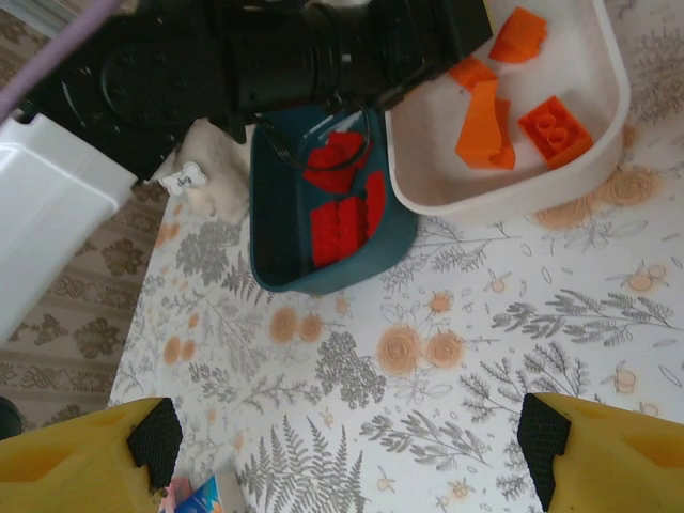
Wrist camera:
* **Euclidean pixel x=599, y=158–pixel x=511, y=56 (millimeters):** 163
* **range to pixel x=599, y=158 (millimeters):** 239
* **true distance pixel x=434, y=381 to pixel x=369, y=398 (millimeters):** 63
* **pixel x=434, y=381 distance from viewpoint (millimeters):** 324
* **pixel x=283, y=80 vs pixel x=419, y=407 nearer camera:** pixel x=283, y=80
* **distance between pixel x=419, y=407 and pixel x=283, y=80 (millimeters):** 253
